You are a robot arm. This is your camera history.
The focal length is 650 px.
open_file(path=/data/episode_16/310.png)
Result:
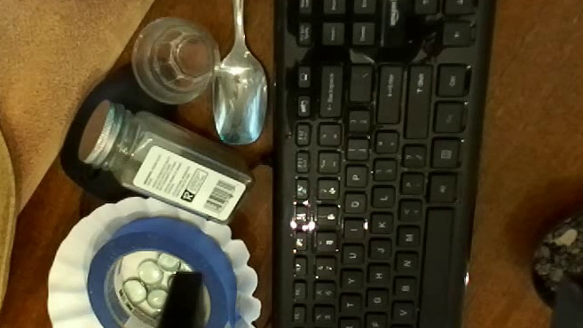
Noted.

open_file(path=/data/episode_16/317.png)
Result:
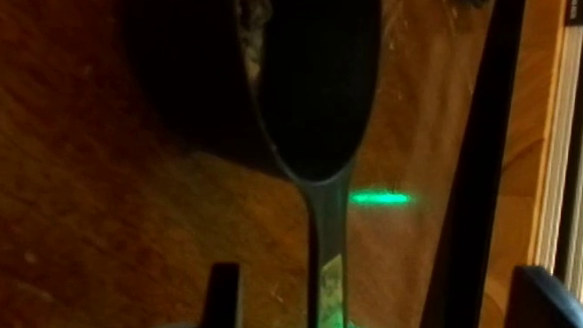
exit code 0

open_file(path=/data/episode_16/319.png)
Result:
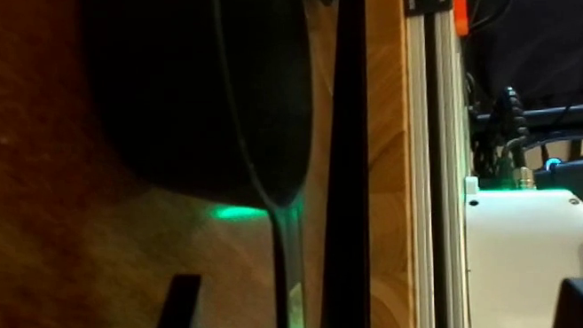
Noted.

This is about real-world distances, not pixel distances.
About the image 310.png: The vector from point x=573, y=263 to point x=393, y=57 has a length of 18.9 centimeters.
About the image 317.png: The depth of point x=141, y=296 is 16.9 centimeters.
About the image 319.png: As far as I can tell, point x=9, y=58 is 13.4 centimeters from the camera.
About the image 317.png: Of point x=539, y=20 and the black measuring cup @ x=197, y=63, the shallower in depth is the black measuring cup @ x=197, y=63.
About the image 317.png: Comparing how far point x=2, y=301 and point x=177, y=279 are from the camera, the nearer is point x=2, y=301.
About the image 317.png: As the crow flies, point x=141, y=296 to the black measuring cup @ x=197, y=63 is 6.5 centimeters.
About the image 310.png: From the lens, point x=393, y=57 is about 42.3 centimeters away.
